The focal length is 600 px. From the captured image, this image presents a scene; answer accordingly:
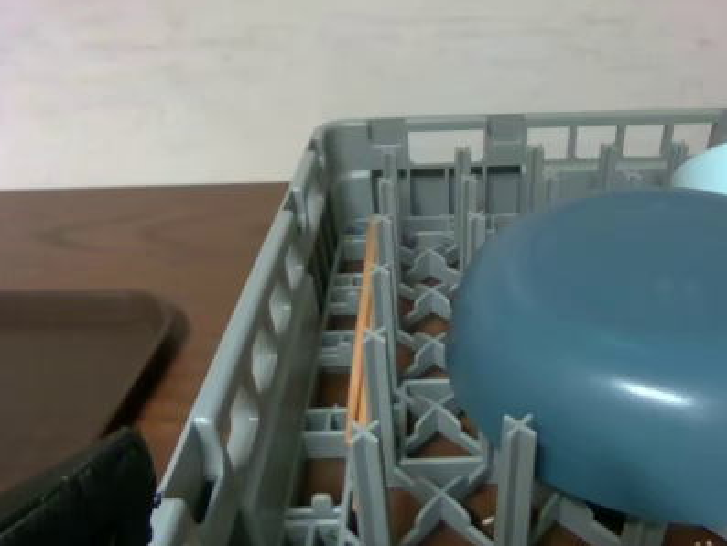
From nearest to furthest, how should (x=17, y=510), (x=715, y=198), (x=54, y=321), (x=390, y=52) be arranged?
(x=17, y=510)
(x=715, y=198)
(x=54, y=321)
(x=390, y=52)

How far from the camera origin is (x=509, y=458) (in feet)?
0.668

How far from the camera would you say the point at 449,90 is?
55.9 cm

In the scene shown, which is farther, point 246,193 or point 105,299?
point 246,193

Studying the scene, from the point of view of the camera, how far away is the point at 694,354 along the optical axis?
0.645ft

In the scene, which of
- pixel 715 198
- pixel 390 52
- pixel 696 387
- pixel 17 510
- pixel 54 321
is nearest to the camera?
pixel 17 510

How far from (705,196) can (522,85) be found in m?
0.306

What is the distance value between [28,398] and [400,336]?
0.219 meters

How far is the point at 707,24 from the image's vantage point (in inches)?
19.89

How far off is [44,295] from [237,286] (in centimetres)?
13.5

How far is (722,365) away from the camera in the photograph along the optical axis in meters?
0.191

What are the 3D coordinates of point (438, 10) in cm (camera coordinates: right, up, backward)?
(6.8, 23.6, -52.4)

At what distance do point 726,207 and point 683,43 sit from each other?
330 mm

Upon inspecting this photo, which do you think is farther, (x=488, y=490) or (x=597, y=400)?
(x=488, y=490)

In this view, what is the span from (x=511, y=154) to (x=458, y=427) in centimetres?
25.4

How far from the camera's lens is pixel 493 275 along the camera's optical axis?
26.6cm

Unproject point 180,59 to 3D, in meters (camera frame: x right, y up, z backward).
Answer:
(-0.168, 0.199, -0.573)

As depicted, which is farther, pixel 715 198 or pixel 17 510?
pixel 715 198

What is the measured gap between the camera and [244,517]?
22.7 cm

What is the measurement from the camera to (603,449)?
197 millimetres

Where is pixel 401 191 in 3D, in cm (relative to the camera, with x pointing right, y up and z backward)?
(3.3, 6.8, -49.1)

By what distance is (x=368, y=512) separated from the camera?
0.724 feet

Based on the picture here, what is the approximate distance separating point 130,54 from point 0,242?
20.3 cm
